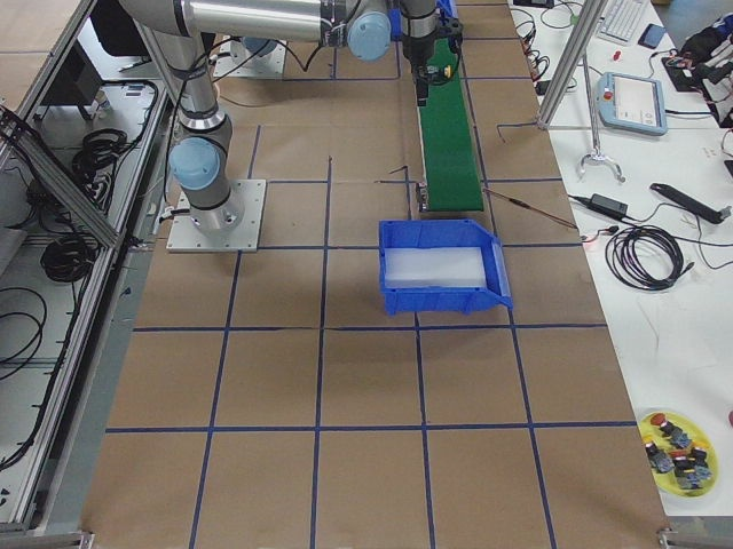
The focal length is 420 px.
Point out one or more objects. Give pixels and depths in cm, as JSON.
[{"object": "yellow plate of buttons", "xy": [678, 452], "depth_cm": 94.9}, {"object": "aluminium frame post", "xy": [584, 25], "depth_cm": 111.3}, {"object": "blue teach pendant", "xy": [630, 103], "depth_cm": 152.6}, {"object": "red black conveyor wire", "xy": [519, 203], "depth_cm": 125.1}, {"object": "white foam pad", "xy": [441, 265], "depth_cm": 111.1}, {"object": "silver reacher grabber tool", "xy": [598, 156], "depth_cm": 143.0}]
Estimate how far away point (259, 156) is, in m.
1.351
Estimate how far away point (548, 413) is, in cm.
95.3
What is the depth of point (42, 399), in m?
1.627
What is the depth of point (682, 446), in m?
0.966
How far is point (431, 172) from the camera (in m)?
1.221
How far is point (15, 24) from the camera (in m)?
1.662
